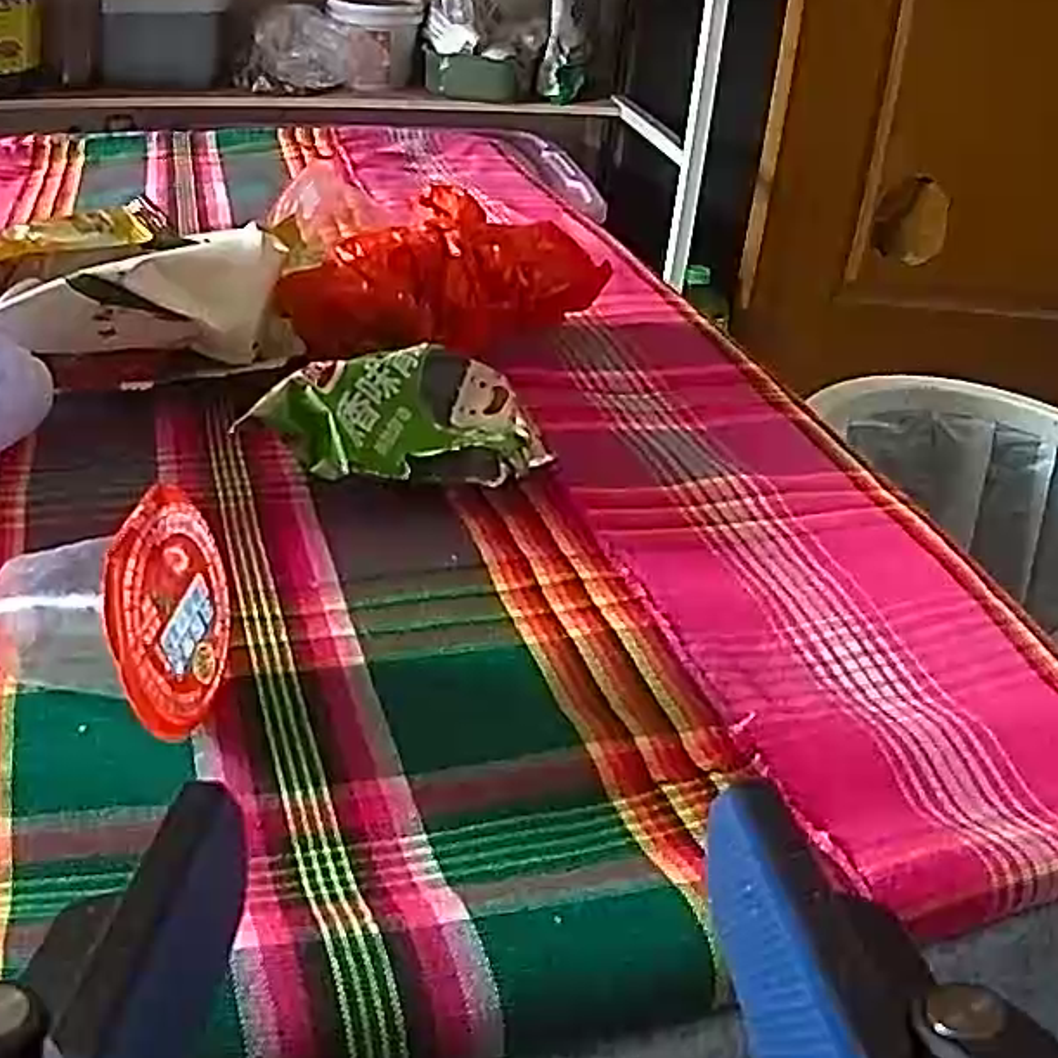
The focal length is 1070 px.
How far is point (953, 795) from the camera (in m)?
0.207
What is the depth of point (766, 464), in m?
0.319
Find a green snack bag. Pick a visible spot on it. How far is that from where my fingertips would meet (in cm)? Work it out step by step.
Where the fingertips would meet: at (468, 807), depth ≈ 13.1 cm
Green snack bag: at (411, 418), depth ≈ 27.8 cm
Ahead = object depth - fingertip depth = 27.8 - 13.1 = 14.7 cm
Right of the fingertips ≈ -1.5 cm
Down from the fingertips ≈ -6.4 cm
Distance = √(ahead² + right² + down²) = √(14.7² + (-1.5)² + (-6.4)²) = 16.1 cm
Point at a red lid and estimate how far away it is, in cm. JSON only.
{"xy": [139, 610], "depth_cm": 18.8}
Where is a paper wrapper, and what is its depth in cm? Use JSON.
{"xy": [139, 300], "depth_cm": 27.6}
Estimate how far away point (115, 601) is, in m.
0.181
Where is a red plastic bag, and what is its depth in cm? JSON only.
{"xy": [444, 272], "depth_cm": 31.3}
